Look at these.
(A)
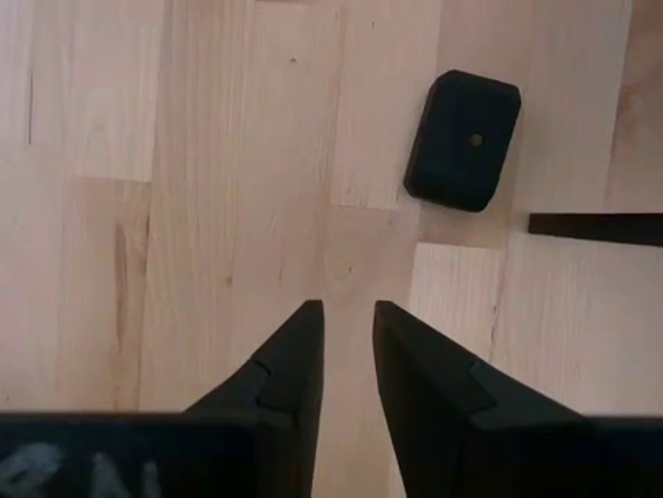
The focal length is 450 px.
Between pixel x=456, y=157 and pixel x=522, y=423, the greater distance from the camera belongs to pixel x=456, y=157.
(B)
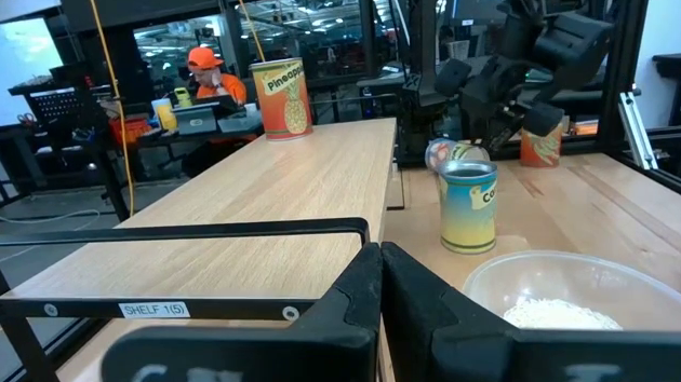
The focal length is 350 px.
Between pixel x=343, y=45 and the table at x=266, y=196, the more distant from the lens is pixel x=343, y=45.
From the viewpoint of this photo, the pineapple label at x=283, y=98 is 450 millimetres away.
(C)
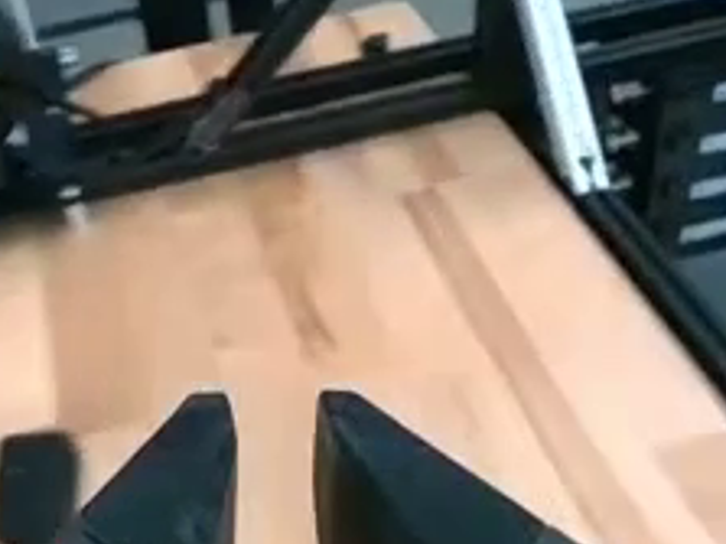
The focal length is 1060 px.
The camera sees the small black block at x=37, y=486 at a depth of 505 millimetres.
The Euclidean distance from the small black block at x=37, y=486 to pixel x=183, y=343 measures 135 millimetres.
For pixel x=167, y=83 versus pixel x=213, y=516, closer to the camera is pixel x=213, y=516.
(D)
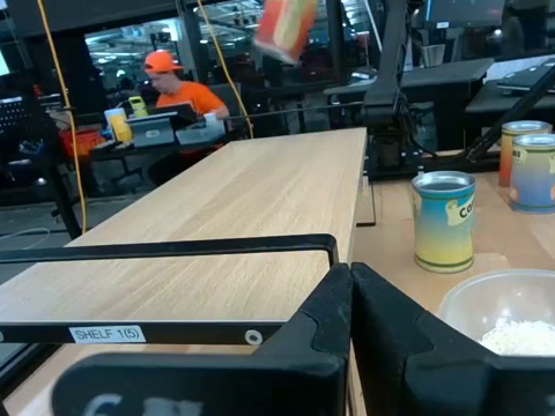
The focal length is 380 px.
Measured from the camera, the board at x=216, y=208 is 291 millimetres away.
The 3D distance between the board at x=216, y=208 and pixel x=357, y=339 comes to 217 millimetres.
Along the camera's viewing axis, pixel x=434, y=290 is 380 millimetres out.
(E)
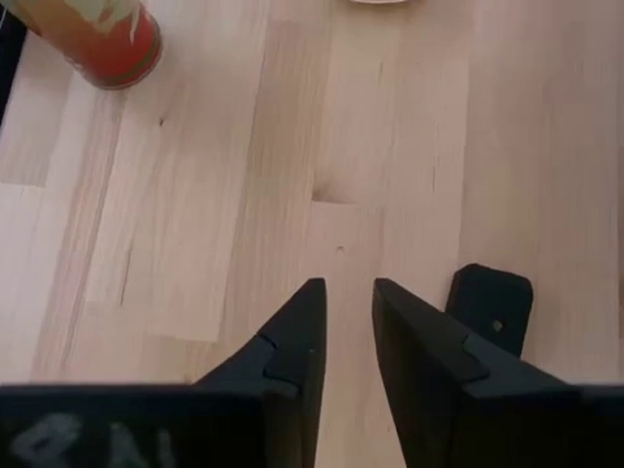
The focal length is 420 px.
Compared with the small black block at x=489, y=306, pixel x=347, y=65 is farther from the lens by 57 millimetres.
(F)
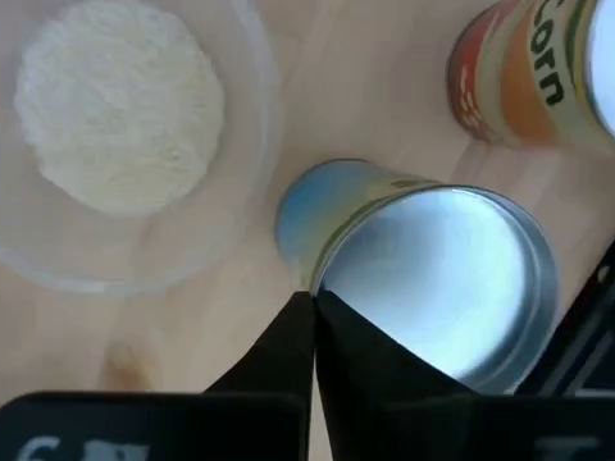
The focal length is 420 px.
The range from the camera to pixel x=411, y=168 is 223 millimetres.
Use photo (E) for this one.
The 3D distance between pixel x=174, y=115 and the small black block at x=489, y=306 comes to 240 millimetres.
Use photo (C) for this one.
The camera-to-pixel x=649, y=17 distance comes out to 826 millimetres.
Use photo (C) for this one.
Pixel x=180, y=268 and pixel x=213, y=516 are 590 millimetres apart.
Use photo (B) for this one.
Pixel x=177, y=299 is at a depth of 159 millimetres.
